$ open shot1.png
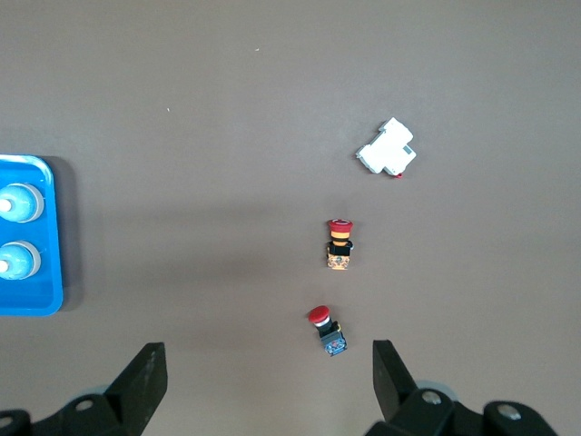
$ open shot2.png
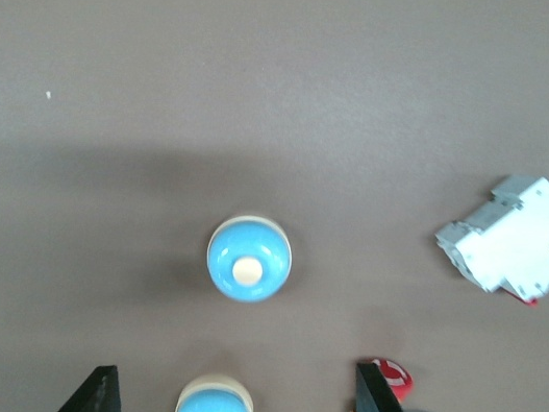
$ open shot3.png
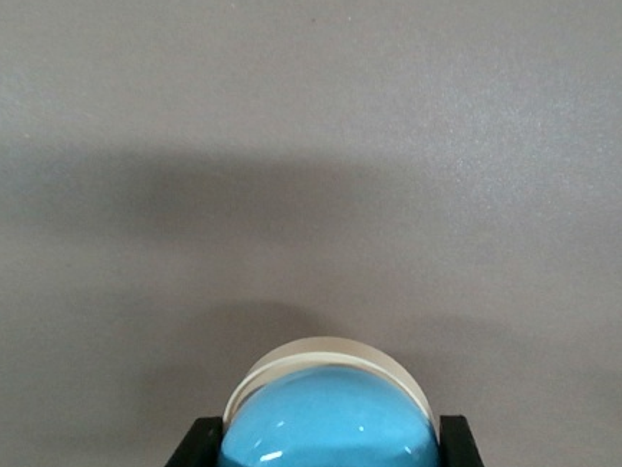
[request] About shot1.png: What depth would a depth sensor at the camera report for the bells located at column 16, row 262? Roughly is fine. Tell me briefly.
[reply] Roughly 55 cm.
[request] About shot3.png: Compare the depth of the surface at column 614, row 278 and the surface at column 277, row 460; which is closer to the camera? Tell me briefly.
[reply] Going with the surface at column 277, row 460.
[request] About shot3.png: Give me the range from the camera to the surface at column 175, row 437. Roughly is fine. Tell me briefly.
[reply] Roughly 22 cm from the viewpoint.
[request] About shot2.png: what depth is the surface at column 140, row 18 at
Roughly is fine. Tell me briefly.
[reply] Looks like 28 cm.
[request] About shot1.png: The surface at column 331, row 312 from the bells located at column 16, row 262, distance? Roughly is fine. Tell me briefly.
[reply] 52 cm
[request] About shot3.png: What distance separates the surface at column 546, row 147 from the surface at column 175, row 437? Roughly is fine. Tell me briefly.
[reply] Just about 18 cm.
